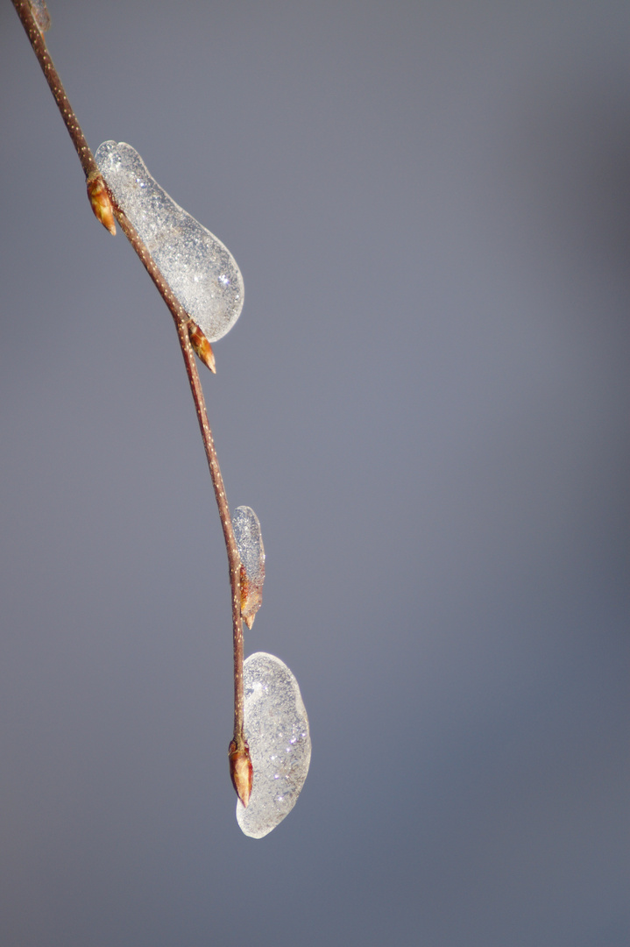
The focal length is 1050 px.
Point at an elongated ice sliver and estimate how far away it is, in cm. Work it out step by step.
Location: (176, 241)
Opposite edges: (104, 141), (233, 324)
Apparent size = √((233 − 104)² + (324 − 141)²) = 224 px
True size ≈ 1.9 cm
Distance = focal length × true size ÷ apparent size = 1050 × 1.9 ÷ 224 = 8.9 cm
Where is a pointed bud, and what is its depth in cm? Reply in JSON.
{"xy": [241, 771], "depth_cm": 6.9}
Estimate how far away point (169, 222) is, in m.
0.091
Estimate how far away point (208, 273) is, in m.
0.086
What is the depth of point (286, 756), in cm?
8.3
